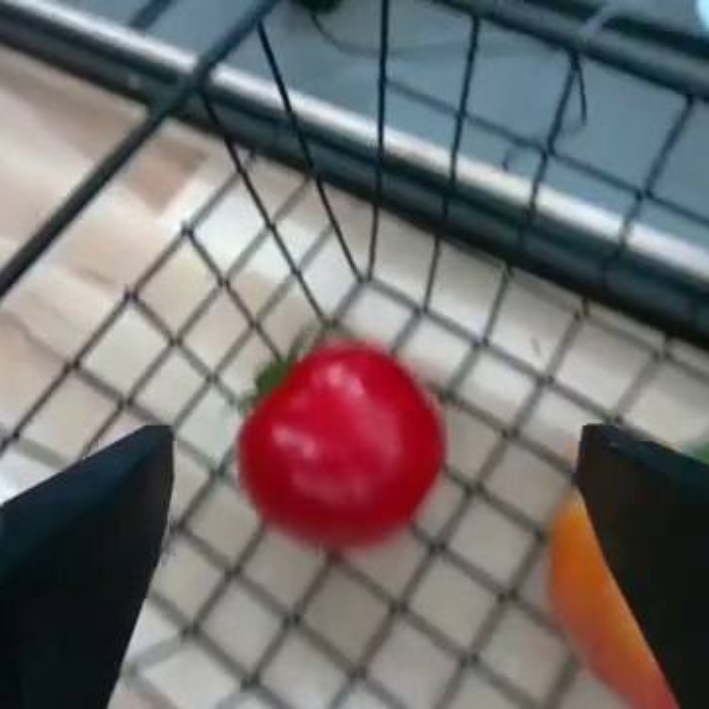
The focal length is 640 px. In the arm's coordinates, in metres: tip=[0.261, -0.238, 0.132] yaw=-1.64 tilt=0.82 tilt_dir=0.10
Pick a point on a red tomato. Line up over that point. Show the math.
Red tomato: at (341, 436)
Going straight down, the gripper lands at: (427, 562)
Error right in the image: about -0.020 m
Error up in the image: about 0.027 m
Image right, in the arm's axes = (cos(yaw), sin(yaw)) = (cos(-1.64), sin(-1.64)) = (-0.069, -0.998)
Image up, in the arm's axes = (-sin(yaw), cos(yaw)) = (0.998, -0.069)
Move = error right * image right + error up * image up = -0.020 * (-0.069, -0.998) + 0.027 * (0.998, -0.069) = (0.028, 0.018) m
New position = tip + move = (0.261, -0.238) + (0.028, 0.018) = (0.289, -0.220) m
Length of the move = sqrt(0.028^2 + 0.018^2) = 0.033 m
Lined up before the move (within 0.02 m)? 0.033 >= 0.02, so no
